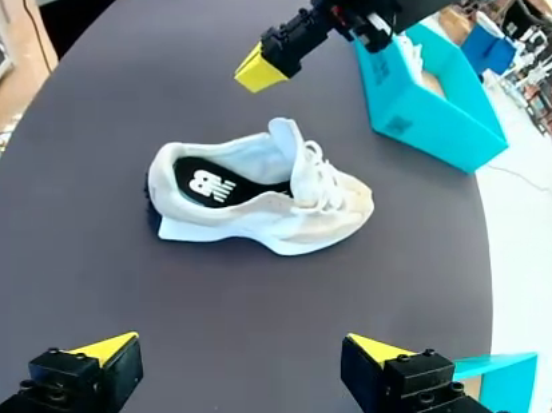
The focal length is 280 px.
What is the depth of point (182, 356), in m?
0.306
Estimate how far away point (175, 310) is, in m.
0.321
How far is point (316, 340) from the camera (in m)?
0.337
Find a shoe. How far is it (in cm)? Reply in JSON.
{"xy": [258, 218], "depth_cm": 28.8}
